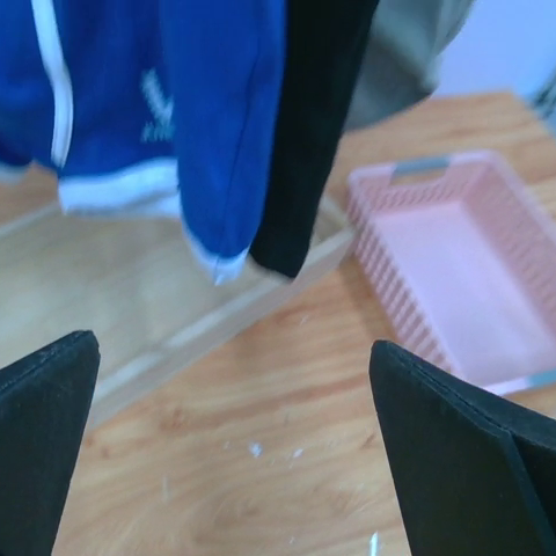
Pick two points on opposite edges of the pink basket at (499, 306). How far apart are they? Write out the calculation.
Actual span ~ 29.7 cm
Edges: (385, 164), (553, 380)
Apparent span = sqrt((553 - 385)**2 + (380 - 164)**2) = 274 px
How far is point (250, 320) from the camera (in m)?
0.56
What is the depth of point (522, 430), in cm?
7.9
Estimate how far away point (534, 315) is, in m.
0.60
